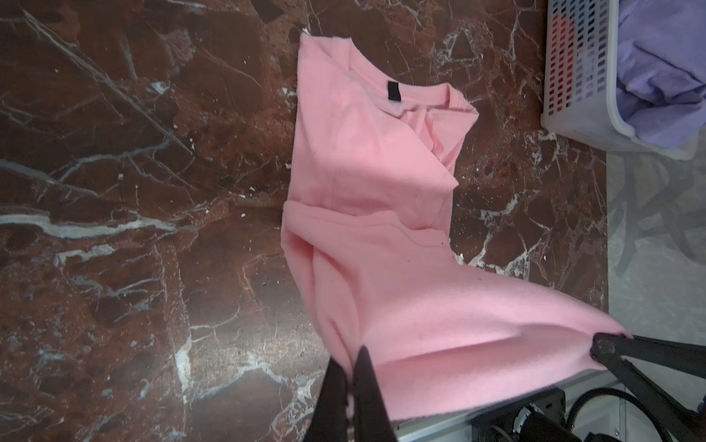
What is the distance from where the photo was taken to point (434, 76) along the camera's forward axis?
0.331 metres

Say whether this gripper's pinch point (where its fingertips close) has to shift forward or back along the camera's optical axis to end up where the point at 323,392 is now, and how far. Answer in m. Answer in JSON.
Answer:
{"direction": "back", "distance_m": 0.023}

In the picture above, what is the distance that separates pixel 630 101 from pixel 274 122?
49.0 cm

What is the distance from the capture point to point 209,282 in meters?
0.229

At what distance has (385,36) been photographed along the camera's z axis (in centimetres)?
30.3

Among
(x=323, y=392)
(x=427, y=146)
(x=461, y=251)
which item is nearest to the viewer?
(x=323, y=392)

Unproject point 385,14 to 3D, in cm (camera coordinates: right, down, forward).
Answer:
(4.2, -23.6, 30.4)

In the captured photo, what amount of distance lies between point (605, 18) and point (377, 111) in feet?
1.085

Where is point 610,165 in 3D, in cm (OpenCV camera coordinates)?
(51.9, -10.3, 49.3)

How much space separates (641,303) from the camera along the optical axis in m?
0.524

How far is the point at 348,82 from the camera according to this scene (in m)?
0.270

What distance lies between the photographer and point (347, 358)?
85 mm

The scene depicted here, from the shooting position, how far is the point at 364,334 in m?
0.099

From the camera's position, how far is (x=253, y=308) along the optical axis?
0.243 m

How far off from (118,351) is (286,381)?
0.146m

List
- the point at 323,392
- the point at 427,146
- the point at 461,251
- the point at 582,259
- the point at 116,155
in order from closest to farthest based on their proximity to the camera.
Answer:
the point at 323,392, the point at 116,155, the point at 427,146, the point at 461,251, the point at 582,259

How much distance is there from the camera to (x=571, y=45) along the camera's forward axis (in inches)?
14.27

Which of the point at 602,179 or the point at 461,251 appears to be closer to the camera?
the point at 461,251

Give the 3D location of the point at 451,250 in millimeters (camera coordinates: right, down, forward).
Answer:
(131, 37, 324)

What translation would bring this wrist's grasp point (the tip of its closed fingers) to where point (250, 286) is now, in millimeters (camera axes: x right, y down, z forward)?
(-98, 10, 148)

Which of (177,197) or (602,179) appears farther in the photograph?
(602,179)

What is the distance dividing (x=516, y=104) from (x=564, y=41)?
0.105m

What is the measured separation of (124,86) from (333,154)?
7.27 inches

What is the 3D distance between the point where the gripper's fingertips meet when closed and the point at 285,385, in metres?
0.203

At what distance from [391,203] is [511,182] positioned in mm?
226

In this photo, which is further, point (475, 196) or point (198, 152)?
point (475, 196)

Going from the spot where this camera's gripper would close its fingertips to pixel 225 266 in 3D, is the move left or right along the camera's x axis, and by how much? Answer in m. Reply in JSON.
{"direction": "left", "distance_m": 0.119}
